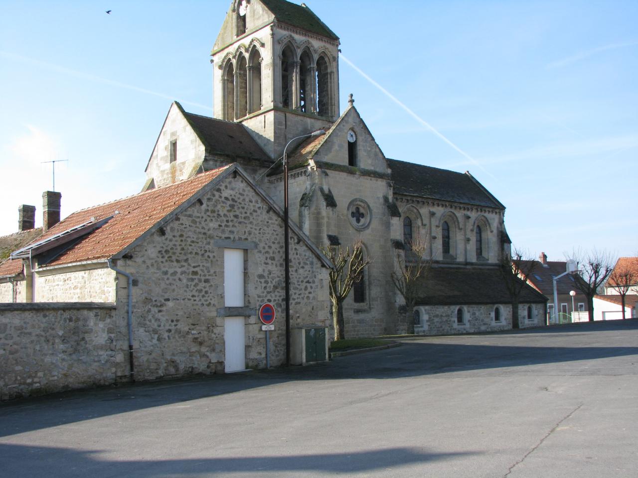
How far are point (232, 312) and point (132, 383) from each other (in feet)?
11.4

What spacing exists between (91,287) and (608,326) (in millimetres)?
28905

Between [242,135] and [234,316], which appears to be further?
[242,135]

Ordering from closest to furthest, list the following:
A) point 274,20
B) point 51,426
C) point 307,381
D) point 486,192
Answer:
1. point 51,426
2. point 307,381
3. point 274,20
4. point 486,192

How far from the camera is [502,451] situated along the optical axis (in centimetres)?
726

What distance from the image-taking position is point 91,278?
16188 millimetres

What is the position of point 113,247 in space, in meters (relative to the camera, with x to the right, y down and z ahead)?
(-5.07, 0.22, 15.98)

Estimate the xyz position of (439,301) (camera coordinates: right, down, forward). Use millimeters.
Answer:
(6727, 3509, 36062)

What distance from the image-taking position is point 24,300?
19.6 m

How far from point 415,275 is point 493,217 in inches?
610

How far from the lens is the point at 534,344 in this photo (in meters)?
23.3

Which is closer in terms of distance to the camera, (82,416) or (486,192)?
(82,416)

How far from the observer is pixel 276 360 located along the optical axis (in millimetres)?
18906

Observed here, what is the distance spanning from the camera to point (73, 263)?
1669cm

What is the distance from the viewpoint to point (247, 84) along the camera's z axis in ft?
120

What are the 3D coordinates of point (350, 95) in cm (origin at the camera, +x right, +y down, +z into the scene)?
(157, -722, 3262)

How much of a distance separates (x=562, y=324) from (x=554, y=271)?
61.7 ft

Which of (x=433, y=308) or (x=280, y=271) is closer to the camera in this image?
(x=280, y=271)

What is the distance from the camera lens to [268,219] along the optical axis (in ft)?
62.4

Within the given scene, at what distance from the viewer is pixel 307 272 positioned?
20.0 m

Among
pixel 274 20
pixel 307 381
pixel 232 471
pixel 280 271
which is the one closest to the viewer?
pixel 232 471

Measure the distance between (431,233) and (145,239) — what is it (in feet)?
88.7

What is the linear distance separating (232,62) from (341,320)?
704 inches
